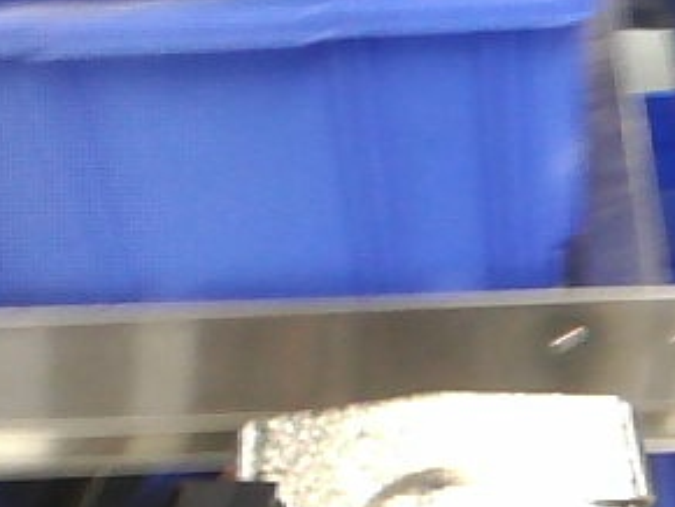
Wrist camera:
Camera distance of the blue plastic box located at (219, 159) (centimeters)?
Approximately 52 cm
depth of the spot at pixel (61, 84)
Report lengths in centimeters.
Approximately 51 cm
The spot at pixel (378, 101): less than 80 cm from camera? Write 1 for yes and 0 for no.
1
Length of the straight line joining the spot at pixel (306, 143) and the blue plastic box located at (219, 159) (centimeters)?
Approximately 4 cm
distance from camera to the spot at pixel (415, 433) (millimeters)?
Approximately 130 mm
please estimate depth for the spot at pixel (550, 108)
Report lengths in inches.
Approximately 19 in
